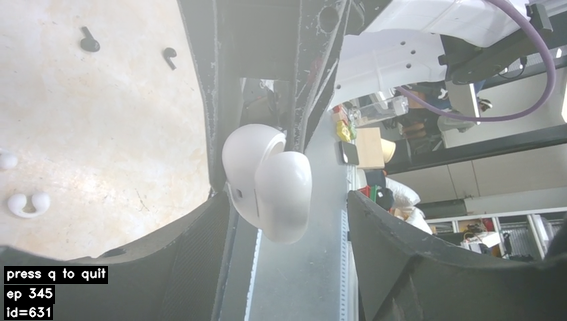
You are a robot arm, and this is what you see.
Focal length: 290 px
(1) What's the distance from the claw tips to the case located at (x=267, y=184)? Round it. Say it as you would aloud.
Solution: Four centimetres
